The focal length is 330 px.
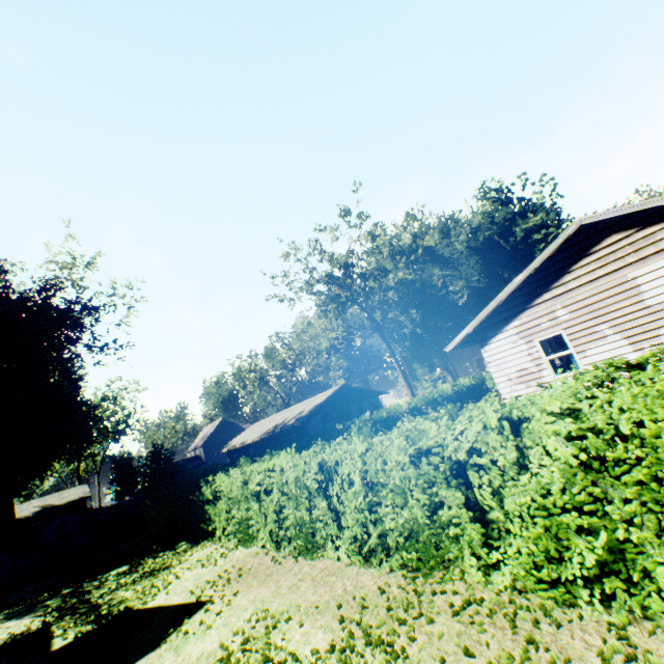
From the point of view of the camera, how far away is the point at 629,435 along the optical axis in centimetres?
355

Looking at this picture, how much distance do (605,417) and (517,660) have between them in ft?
8.72

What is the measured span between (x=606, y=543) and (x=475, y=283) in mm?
62080

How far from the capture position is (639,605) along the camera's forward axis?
340 centimetres

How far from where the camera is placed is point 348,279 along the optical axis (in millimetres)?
38500

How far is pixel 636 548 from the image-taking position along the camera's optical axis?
11.7ft

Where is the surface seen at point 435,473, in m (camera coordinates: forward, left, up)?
(5.24, -1.63, -2.23)

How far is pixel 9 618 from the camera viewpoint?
10289mm

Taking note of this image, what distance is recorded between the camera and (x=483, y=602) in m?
4.34

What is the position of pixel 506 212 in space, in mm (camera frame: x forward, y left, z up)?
(60688, -31956, 21904)

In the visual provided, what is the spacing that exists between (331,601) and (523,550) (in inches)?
137

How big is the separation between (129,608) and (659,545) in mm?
11214

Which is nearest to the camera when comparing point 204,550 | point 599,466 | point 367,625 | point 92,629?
point 599,466

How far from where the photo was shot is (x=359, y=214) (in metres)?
32.9

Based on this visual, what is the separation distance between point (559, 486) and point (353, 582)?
166 inches

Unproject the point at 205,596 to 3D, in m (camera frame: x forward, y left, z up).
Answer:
(7.76, 2.95, -6.17)

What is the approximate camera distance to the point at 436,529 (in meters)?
5.63

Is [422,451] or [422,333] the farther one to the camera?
[422,333]

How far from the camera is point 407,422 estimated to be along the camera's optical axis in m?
7.80

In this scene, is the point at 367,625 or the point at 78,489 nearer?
the point at 367,625

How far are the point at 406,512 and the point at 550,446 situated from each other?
3003 millimetres

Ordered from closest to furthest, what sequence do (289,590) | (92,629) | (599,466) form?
(599,466), (289,590), (92,629)

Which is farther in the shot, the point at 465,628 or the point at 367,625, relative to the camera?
the point at 367,625
